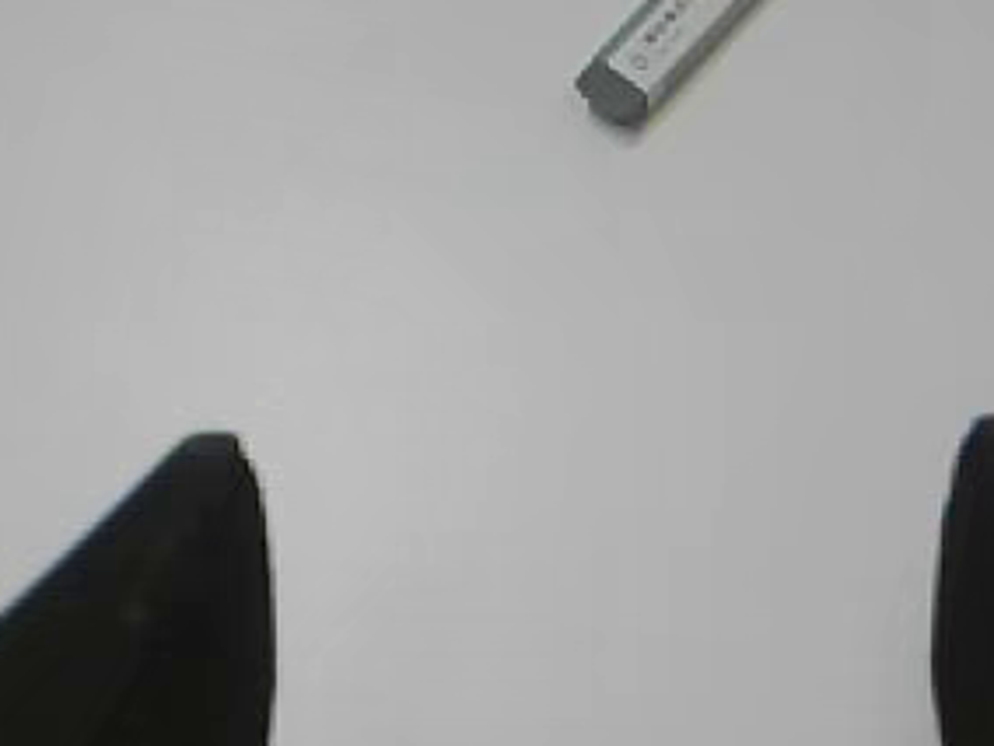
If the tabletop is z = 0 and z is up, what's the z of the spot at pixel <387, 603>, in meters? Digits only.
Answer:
0.000
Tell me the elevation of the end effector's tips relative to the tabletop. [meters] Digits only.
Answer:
0.214
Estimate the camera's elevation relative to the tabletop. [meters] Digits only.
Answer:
0.334
